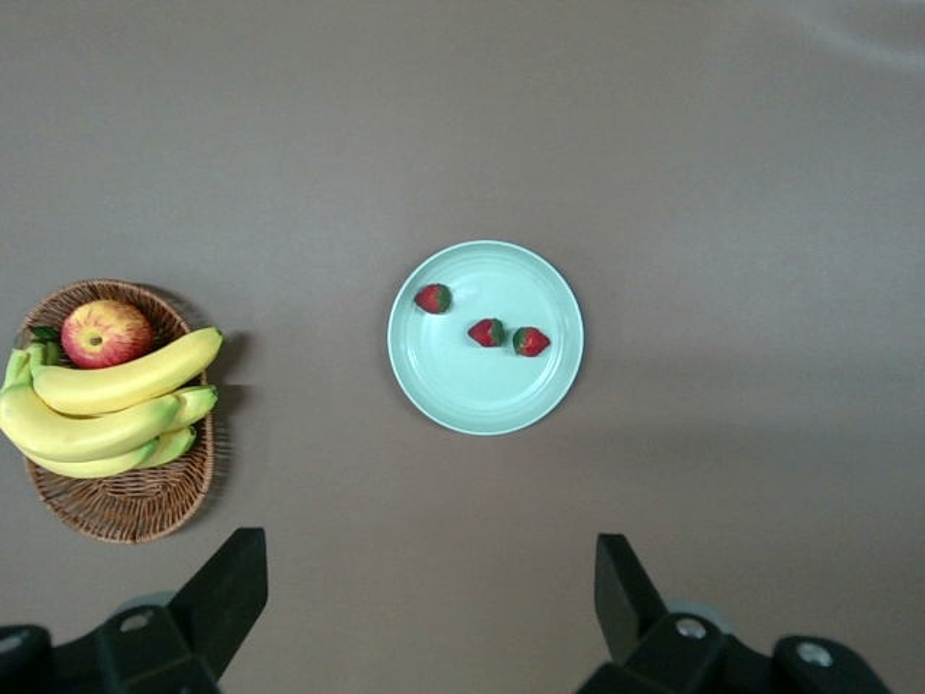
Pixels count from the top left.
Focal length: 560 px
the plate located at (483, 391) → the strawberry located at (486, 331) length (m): 0.069
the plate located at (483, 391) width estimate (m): 0.200
